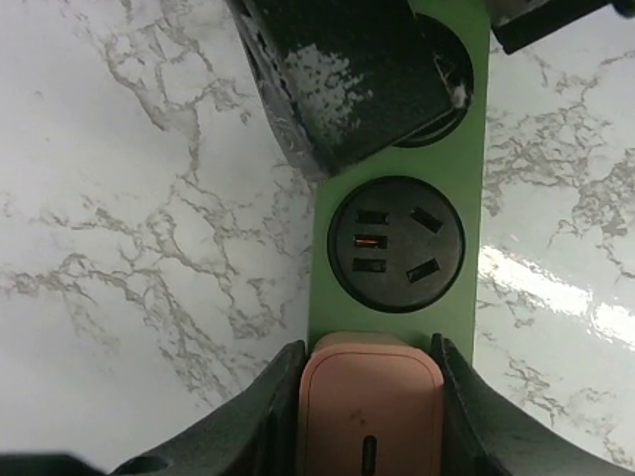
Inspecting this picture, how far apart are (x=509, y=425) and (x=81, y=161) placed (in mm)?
159

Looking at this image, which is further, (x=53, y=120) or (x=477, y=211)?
(x=53, y=120)

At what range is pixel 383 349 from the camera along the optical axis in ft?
0.357

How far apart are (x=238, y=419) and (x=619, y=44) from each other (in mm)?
174

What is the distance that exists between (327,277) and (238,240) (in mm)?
44

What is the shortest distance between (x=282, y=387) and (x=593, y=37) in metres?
0.157

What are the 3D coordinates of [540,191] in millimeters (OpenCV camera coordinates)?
(73, -15, 183)

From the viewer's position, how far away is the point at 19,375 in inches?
7.37

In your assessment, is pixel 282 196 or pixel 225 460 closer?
pixel 225 460

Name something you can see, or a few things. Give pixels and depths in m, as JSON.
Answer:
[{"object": "empty outlet", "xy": [393, 245], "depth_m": 0.152}, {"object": "small pink plug", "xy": [368, 466], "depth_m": 0.106}]

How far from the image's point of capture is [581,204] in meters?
0.182

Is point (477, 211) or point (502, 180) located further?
point (502, 180)

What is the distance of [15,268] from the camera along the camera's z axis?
7.50 inches

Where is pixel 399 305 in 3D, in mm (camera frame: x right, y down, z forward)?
(22, 18, 151)

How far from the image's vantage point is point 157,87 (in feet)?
0.634

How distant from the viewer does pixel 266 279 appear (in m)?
0.185

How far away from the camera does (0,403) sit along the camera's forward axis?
0.187 meters

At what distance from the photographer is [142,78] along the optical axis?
0.194 metres
